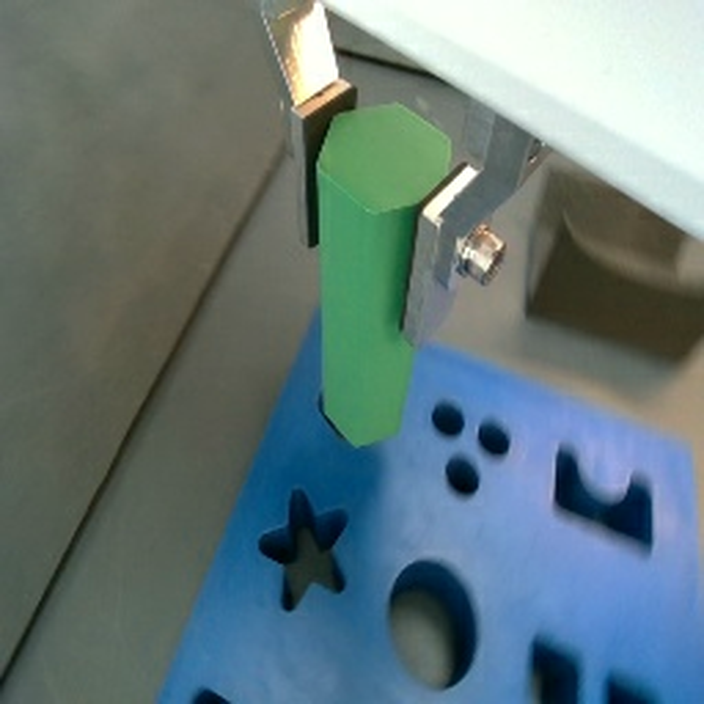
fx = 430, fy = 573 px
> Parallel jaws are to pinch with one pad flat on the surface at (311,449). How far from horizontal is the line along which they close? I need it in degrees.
approx. 90°
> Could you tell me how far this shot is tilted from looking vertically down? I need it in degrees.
approx. 35°
